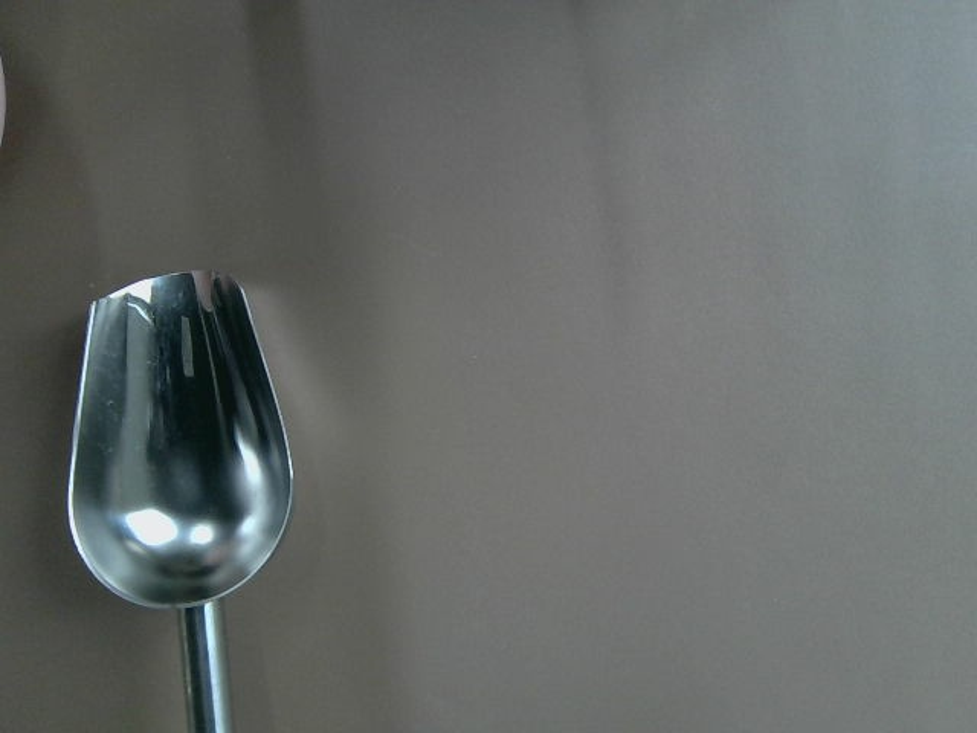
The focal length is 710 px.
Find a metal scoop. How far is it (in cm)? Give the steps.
Position in the image: (180, 466)
Opposite edges: (69, 490), (289, 509)
Size in the image = sqrt((289 - 69)**2 + (509 - 490)**2) = 221 px
True size ~ 9.3 cm
Distance from the camera = focal length * true size / size in the image = 710 * 9.3 / 221 = 29.9 cm
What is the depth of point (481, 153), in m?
0.33
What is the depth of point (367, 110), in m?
0.33
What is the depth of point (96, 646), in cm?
34.3
